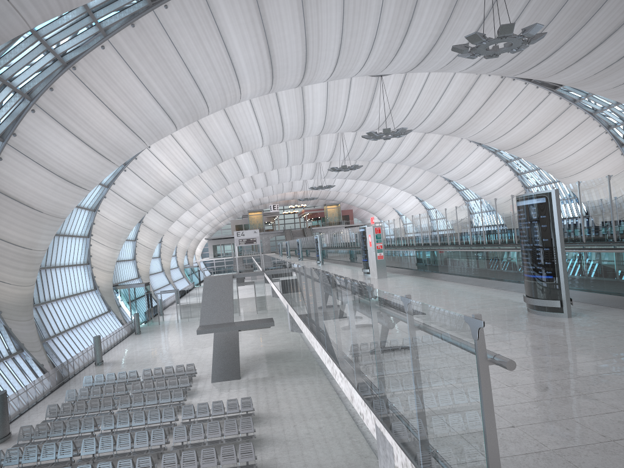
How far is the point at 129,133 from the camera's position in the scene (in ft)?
94.6

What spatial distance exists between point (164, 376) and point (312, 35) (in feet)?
62.1

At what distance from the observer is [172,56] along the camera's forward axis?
25.9m

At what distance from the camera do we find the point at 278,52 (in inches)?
1119

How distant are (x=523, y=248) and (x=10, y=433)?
20921mm

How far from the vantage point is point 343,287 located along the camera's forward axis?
5.33 meters

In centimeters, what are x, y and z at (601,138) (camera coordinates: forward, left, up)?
(4849, -2594, 856)

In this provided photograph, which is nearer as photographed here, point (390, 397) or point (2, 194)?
point (390, 397)

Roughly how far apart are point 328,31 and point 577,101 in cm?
2792

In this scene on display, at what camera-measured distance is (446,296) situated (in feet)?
38.6

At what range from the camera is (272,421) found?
1994cm

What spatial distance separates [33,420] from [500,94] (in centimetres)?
4147

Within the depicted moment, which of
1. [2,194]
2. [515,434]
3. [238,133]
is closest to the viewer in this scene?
[515,434]

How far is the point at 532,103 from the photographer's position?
46819 millimetres

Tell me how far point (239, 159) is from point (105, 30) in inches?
1562

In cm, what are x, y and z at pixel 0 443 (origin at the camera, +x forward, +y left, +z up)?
(2036, 1175, -789)

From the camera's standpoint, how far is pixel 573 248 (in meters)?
9.37

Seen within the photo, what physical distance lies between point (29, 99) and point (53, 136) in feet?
8.01

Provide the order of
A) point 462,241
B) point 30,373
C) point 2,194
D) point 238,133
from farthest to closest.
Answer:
point 238,133 > point 30,373 > point 2,194 > point 462,241

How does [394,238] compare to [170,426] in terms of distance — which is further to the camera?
[394,238]

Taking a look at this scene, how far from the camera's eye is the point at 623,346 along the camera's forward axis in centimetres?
585

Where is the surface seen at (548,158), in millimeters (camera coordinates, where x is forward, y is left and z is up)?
(52578, -22975, 7322)

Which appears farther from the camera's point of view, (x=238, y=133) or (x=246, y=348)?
(x=238, y=133)
